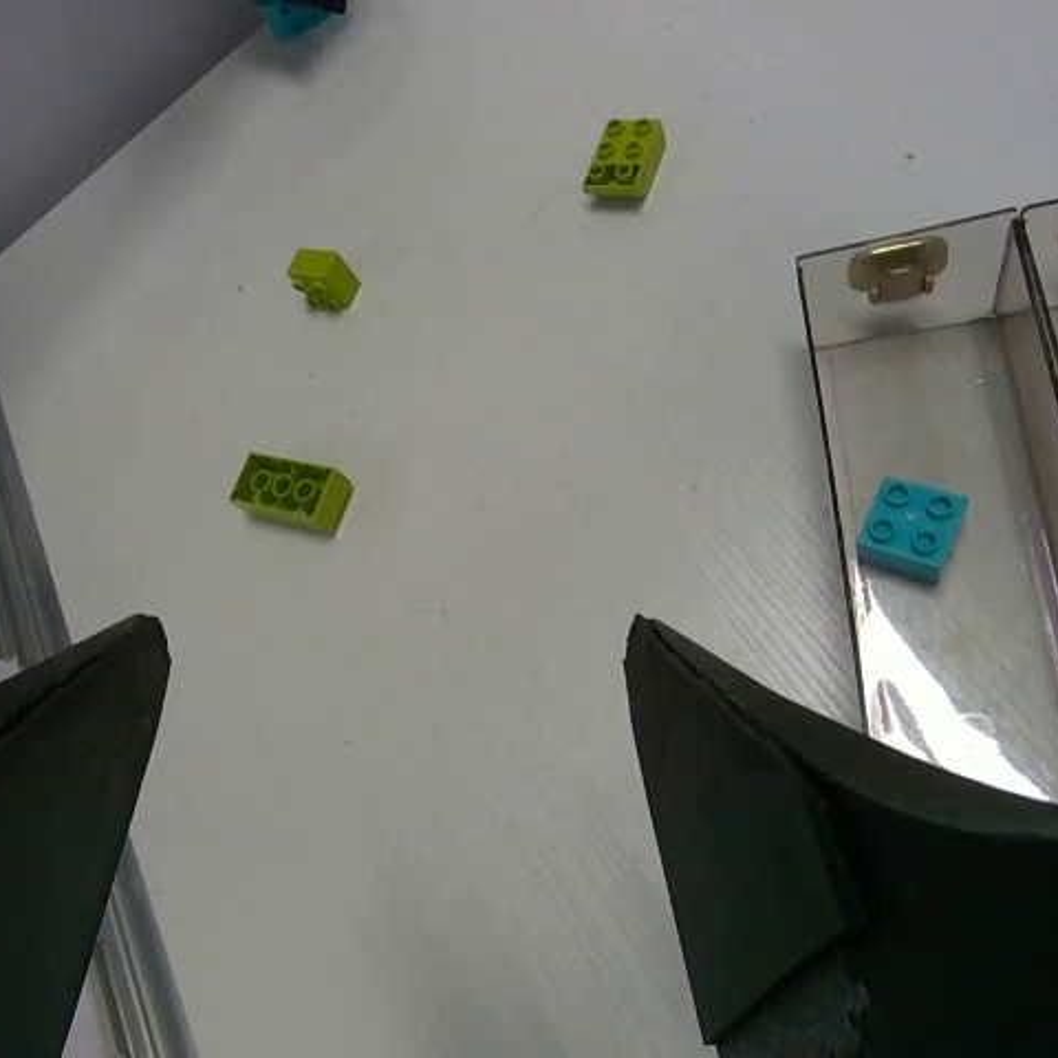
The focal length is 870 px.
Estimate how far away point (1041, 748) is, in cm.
31.1
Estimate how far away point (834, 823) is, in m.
0.075
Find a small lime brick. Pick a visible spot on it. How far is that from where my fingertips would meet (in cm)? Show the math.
Where the fingertips would meet: at (396, 638), depth ≈ 14.9 cm
Small lime brick: at (322, 274), depth ≈ 52.3 cm
Forward = object depth − fingertip depth = 52.3 − 14.9 = 37.4 cm
Right of the fingertips ≈ -6.0 cm
Down from the fingertips ≈ -17.9 cm
Total distance = √(forward² + right² + down²) = √(37.4² + (-6.0)² + (-17.9)²) = 41.9 cm
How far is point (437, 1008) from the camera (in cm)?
36.4
